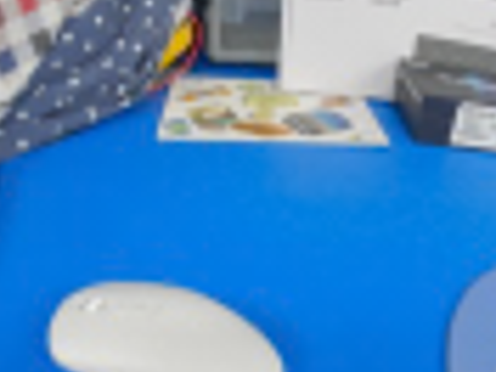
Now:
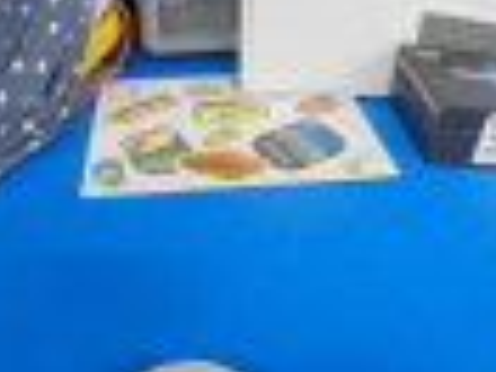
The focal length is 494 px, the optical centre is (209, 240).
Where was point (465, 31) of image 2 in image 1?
[451, 50]
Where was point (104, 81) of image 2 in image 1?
[176, 75]
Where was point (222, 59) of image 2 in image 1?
[265, 68]
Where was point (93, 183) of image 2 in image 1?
[164, 131]
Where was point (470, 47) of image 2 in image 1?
[456, 63]
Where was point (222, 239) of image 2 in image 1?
[255, 167]
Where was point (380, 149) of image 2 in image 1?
[377, 129]
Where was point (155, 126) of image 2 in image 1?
[212, 104]
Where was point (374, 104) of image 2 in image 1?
[380, 105]
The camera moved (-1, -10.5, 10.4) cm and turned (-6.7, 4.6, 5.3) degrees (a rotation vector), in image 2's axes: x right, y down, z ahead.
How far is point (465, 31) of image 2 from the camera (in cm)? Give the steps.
Same point in image 1: (451, 50)
Lens distortion: too large to triangulate
Estimated depth ≈ 33.6 cm
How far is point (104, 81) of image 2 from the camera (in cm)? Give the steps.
Same point in image 1: (176, 75)
Lens distortion: too large to triangulate
Estimated depth ≈ 39.9 cm
